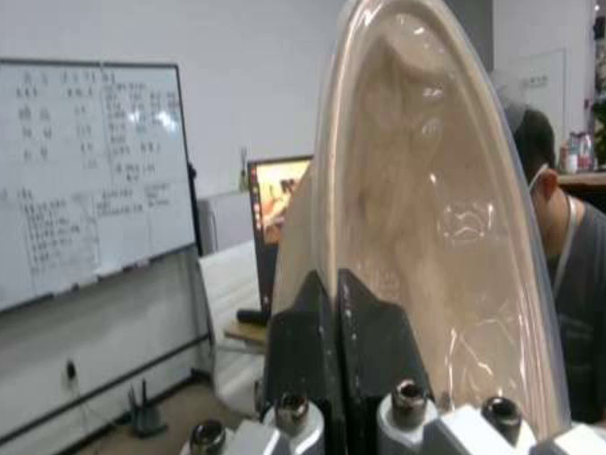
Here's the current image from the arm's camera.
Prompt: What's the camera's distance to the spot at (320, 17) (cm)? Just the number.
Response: 346.6

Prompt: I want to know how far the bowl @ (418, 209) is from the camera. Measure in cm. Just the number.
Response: 21.6

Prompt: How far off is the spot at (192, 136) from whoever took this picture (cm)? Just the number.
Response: 271.5

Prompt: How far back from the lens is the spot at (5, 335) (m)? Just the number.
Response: 2.093

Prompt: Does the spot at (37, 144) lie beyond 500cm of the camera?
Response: Nope.

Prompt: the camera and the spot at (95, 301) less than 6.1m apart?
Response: Yep.

